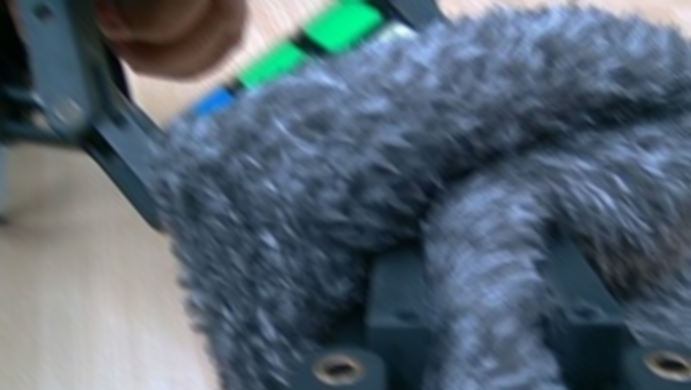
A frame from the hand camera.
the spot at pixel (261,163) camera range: 0.089 metres
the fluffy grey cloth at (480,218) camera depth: 0.089 metres
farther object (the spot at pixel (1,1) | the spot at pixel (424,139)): the spot at pixel (1,1)
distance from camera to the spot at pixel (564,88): 0.092 metres
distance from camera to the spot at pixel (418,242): 0.093 metres
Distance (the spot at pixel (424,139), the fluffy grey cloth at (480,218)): 0.015 metres
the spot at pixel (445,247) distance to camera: 0.088 metres
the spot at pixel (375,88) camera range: 0.091 metres
